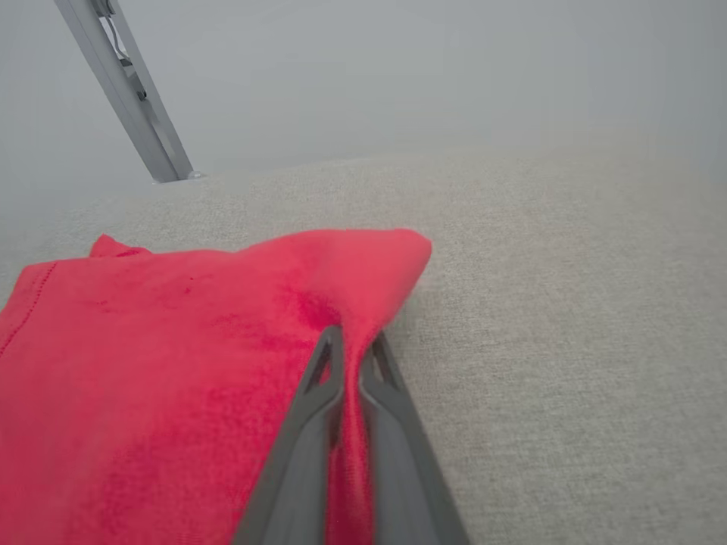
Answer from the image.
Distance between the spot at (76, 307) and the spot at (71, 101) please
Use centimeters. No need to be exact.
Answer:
around 56 centimeters
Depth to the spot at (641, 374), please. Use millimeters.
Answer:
around 162 millimeters
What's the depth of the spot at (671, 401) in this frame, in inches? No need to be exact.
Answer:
around 6 inches
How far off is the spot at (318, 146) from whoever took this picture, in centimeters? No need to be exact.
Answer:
around 62 centimeters
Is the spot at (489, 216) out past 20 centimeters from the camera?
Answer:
yes
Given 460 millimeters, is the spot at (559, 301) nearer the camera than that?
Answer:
yes
